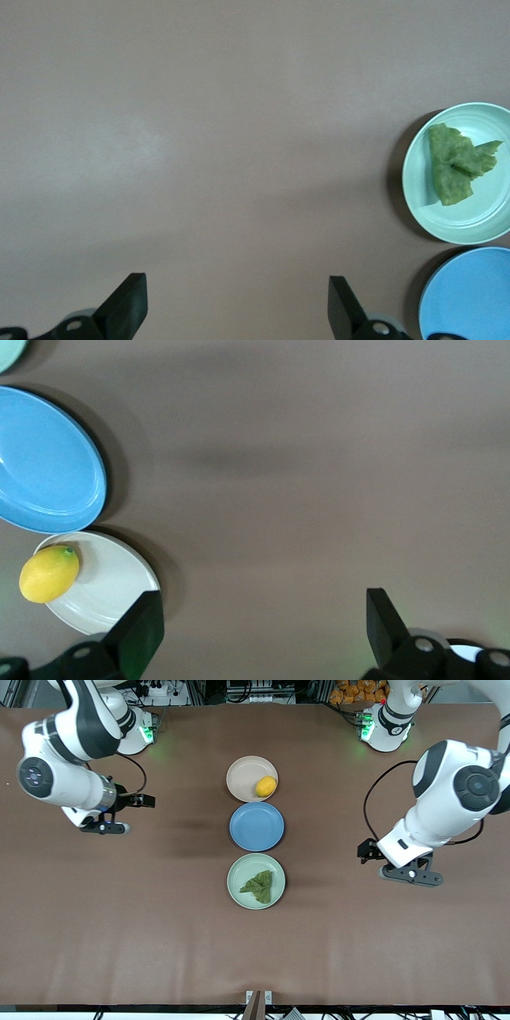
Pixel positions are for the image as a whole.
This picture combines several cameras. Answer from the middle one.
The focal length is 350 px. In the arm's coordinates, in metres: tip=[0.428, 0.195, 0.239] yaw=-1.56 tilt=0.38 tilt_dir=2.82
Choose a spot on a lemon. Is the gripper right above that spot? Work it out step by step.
Lemon: at (49, 573)
Where the gripper would land: (303, 423)
Gap right in the picture ≈ -0.334 m
Gap up in the picture ≈ -0.202 m
Picture right, in the arm's axes = (cos(yaw), sin(yaw)) = (cos(-1.56), sin(-1.56)) = (0.011, -1.000)
Picture up, in the arm's axes = (-sin(yaw), cos(yaw)) = (1.000, 0.011)
Move = gap right · picture right + gap up · picture up = -0.334 · (0.011, -1.000) + (-0.202) · (1.000, 0.011) = (-0.206, 0.332) m
Target = tip + move = (0.428, 0.195) + (-0.206, 0.332) = (0.222, 0.527) m
Length of the move = √((-0.206)² + 0.332²) = 0.391 m
Lined up (within 0.02 m)? 0.391 ≥ 0.02, so no
